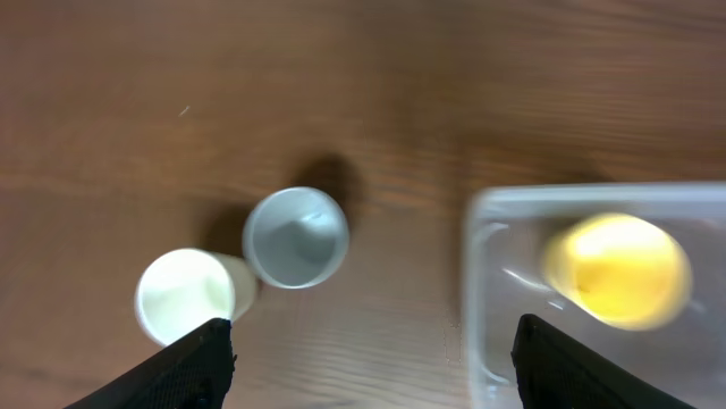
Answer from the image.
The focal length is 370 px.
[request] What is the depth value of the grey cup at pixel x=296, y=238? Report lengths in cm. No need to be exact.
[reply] 37 centimetres
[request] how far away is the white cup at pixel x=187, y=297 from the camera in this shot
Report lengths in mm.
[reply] 305 millimetres
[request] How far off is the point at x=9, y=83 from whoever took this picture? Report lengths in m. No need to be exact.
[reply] 0.42 metres
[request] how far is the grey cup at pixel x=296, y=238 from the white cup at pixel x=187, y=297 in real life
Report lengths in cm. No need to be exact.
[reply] 11 centimetres
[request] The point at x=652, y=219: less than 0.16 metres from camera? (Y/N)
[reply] N
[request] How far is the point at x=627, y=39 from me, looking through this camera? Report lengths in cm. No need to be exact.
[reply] 36 centimetres
